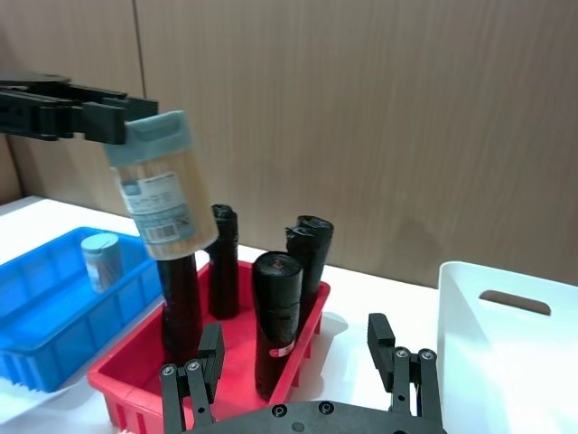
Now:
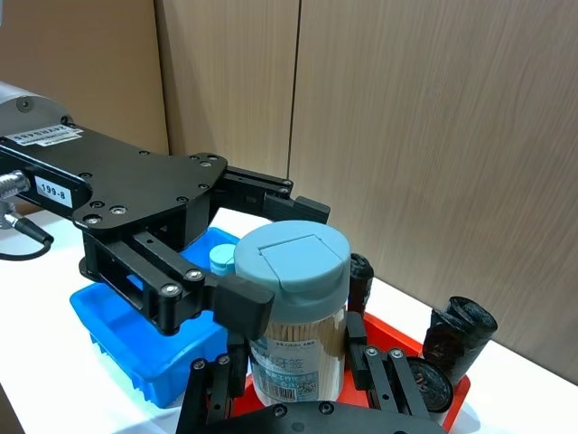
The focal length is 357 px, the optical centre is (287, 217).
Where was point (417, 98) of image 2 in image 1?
[252, 79]
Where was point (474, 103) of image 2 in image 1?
[294, 77]
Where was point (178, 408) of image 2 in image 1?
[69, 386]
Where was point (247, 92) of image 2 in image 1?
hidden
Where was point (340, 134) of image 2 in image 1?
[194, 122]
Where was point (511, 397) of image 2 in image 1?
[368, 302]
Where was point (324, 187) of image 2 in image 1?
hidden
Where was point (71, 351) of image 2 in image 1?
out of view
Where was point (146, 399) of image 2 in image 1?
[30, 389]
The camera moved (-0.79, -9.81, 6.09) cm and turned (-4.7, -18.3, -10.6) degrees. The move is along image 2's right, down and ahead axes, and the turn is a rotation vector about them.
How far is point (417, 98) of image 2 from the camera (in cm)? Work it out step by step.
Match in image 1: (252, 79)
Lens distortion: small
Without the rotation = (252, 79) rotated by (4.7, 18.3, 10.6) degrees = (399, 46)
Shift in y = 46 - 98 = -52 px
Pixels from centre = 46 - 217 = -171 px
Depth = (focal length * move down - pixels from centre * move ahead) / shift = (357 * (-9.81) - (-171) * 6.09) / (-52) = (-3502.17 - (-1041.39)) / (-52) = -2460.78 / (-52) = 47.3 cm
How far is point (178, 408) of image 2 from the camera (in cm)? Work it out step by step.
Match in image 1: (69, 386)
Lens distortion: small
Without the rotation = (69, 386) rotated by (4.7, 18.3, 10.6) degrees = (188, 306)
Shift in y = 306 - 408 = -102 px
Pixels from centre = 306 - 217 = 89 px
Depth = (focal length * move down - pixels from centre * move ahead) / shift = (357 * (-9.81) - 89 * 6.09) / (-102) = (-3502.17 - 542.01) / (-102) = -4044.18 / (-102) = 39.6 cm
